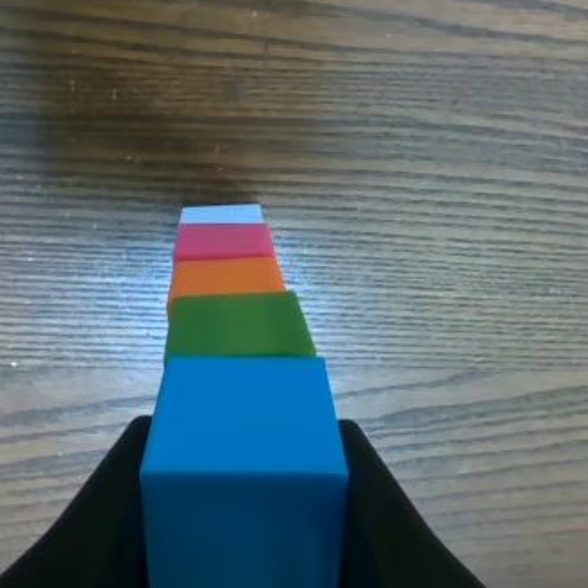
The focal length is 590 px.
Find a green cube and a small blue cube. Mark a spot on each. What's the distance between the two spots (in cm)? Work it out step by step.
Green cube: at (226, 326), depth ≈ 10.5 cm
Small blue cube: at (245, 474), depth ≈ 7.4 cm
Gap across the image ≈ 1.7 cm
Depth gap = 10.5 − 7.4 = 3.1 cm
Total distance = √(gap across the image² + depth gap²) = √(1.7² + 3.1²) = 3.5 cm
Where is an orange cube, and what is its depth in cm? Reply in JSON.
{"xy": [240, 276], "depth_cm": 12.6}
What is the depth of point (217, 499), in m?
0.07
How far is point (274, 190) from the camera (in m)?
0.19
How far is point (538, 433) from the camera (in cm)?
23.2
